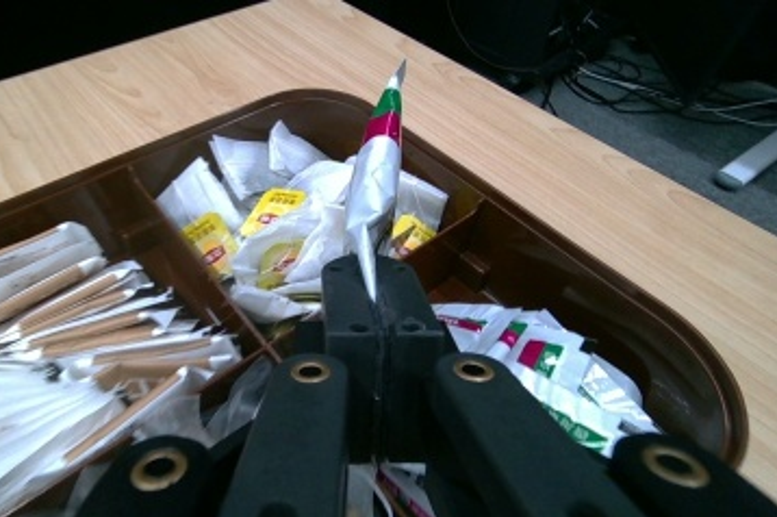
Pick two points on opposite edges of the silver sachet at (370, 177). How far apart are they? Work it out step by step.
Physical size ≈ 1.3 cm
Endpoints: (351, 175), (399, 182)
Size in pixels = √((399 − 351)² + (182 − 175)²) = 49 px
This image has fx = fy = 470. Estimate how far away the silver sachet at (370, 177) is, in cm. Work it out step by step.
Distance from the camera = focal length × physical size ÷ size in pixels = 470 × 1.3 ÷ 49 = 12.5 cm
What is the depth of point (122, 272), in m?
0.215
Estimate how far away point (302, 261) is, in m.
0.213
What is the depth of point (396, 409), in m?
0.080
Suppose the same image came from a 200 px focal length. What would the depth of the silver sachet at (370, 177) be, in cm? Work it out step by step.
Distance from the camera = focal length × physical size ÷ size in pixels = 200 × 1.3 ÷ 49 = 5.3 cm
